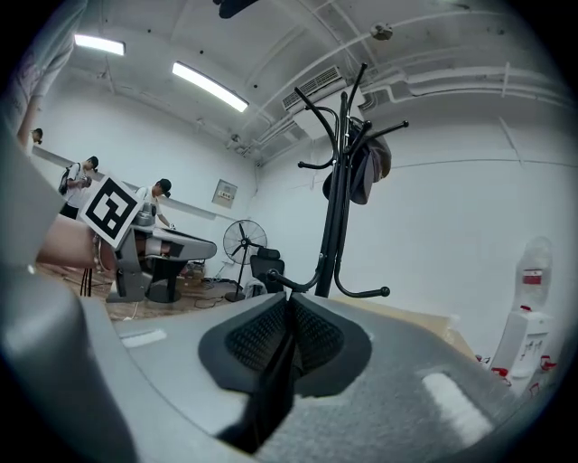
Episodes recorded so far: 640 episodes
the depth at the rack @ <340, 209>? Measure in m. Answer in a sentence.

The distance from the camera to the rack @ <340, 209> is 0.30 metres.

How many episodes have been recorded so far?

640 episodes

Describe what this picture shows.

A wide-angle view from a gripper shows a white room with a black coat stand, a standing fan, a chair, a water dispenser and people near a grey piece of equipment on the left.

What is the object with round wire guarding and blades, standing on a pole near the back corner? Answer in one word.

Fan

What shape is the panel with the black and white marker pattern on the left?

Square

